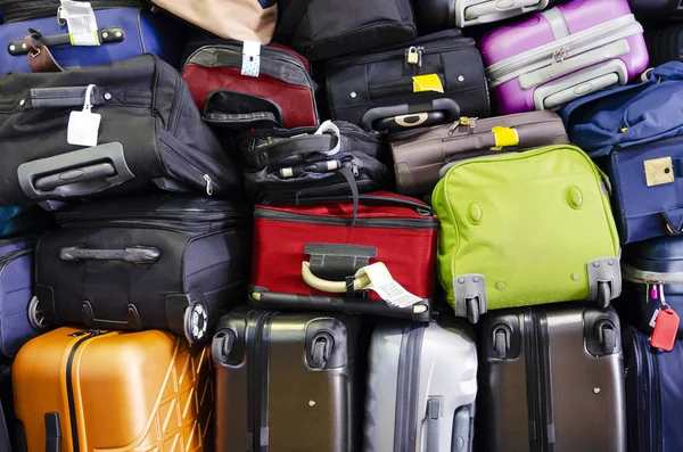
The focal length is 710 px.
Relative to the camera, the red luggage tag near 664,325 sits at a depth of 4.7 ft.
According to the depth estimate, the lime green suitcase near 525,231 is 4.5 ft from the camera.
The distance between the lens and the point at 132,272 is 4.6 ft.
